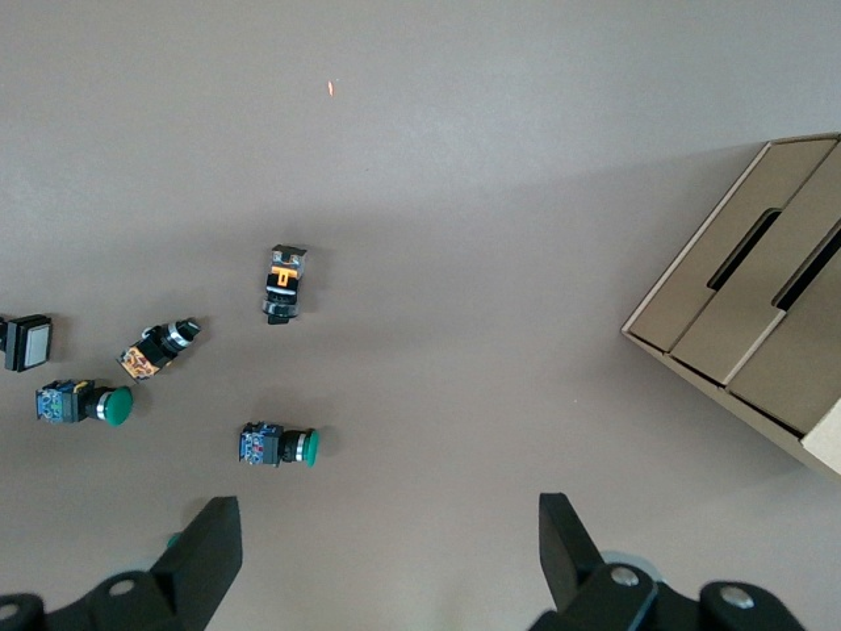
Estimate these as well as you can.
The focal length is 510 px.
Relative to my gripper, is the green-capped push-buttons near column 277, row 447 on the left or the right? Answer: I'd say left.
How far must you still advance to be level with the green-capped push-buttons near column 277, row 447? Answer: Approx. 358 mm.
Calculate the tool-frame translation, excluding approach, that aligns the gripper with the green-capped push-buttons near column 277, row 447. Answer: Move 139 mm to the left and 118 mm down.
